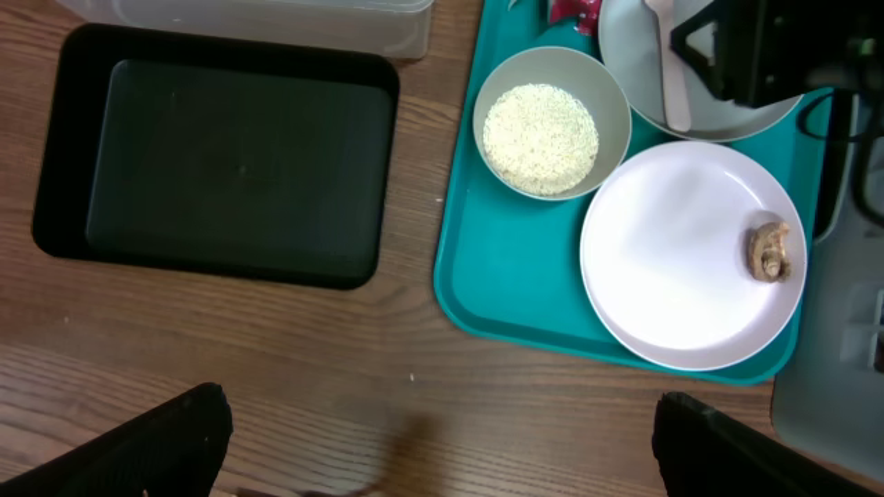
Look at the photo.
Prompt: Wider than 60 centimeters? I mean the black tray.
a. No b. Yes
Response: a. No

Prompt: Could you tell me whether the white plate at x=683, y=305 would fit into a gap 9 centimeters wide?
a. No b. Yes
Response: a. No

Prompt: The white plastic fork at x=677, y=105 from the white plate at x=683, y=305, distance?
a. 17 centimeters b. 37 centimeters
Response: a. 17 centimeters

